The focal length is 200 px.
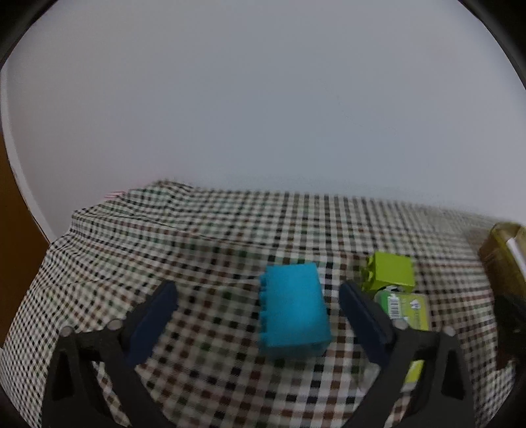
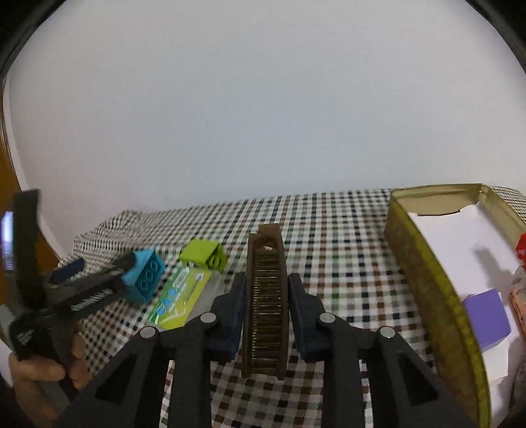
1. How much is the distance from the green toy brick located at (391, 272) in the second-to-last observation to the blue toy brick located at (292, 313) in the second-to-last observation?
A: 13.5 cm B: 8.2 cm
B
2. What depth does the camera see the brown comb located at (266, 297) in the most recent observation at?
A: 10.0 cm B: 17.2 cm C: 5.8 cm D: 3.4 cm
A
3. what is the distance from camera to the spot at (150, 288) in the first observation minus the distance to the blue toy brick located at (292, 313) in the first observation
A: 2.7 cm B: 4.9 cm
B
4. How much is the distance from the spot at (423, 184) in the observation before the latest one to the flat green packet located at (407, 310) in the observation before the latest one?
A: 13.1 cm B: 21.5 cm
B
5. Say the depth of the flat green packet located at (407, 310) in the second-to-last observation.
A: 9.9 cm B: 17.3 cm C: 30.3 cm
A
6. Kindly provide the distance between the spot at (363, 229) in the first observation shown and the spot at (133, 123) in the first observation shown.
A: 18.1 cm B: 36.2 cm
B
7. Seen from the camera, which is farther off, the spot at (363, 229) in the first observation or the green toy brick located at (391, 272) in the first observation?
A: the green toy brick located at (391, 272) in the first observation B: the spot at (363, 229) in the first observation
B
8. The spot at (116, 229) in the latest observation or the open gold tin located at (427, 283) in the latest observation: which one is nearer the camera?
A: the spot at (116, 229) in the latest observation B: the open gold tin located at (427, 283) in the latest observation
B
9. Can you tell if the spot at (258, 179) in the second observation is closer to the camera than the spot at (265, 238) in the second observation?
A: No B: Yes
A
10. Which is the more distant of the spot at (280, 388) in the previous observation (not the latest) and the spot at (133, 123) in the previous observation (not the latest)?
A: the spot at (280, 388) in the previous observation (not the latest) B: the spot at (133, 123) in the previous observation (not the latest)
B
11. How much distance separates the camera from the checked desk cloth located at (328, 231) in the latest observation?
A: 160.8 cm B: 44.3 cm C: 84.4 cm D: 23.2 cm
D
